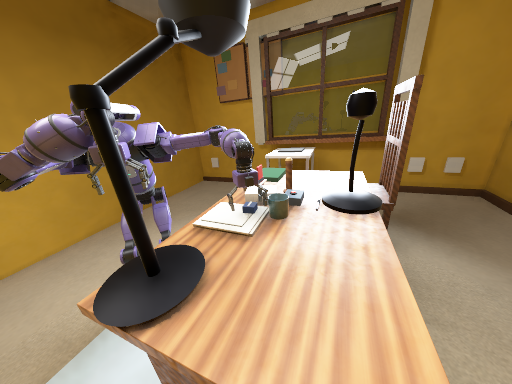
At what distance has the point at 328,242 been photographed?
62.0cm

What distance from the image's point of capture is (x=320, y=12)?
231.6cm

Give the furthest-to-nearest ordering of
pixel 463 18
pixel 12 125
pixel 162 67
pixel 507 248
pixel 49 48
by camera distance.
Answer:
pixel 162 67 > pixel 463 18 > pixel 49 48 > pixel 12 125 > pixel 507 248

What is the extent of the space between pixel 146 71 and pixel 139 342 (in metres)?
3.536

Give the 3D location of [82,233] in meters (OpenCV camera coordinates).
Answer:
(-2.100, 0.502, 2.211)

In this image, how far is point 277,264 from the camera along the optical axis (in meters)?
0.545

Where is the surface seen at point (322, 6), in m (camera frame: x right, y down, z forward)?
(0.833, -2.324, 2.288)

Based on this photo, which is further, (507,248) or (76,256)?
(76,256)

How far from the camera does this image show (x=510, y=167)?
2091 mm

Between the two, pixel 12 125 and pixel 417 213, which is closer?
pixel 12 125

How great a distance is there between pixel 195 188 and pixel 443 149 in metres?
3.973

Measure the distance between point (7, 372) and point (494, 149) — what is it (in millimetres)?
4744

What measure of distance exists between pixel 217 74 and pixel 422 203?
3.667 m

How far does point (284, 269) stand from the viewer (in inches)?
20.67

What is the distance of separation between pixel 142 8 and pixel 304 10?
218.2cm

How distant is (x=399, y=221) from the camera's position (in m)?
2.043

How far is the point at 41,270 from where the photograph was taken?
176.0cm

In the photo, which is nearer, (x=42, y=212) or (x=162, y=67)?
(x=42, y=212)

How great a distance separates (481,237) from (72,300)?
354.7 cm

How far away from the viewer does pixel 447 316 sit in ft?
3.569

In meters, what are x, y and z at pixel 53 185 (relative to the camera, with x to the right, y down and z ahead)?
(-2.165, -0.069, 1.952)

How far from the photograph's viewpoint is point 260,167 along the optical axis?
107.2 cm

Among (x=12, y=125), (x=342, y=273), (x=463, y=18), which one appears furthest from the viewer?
(x=463, y=18)
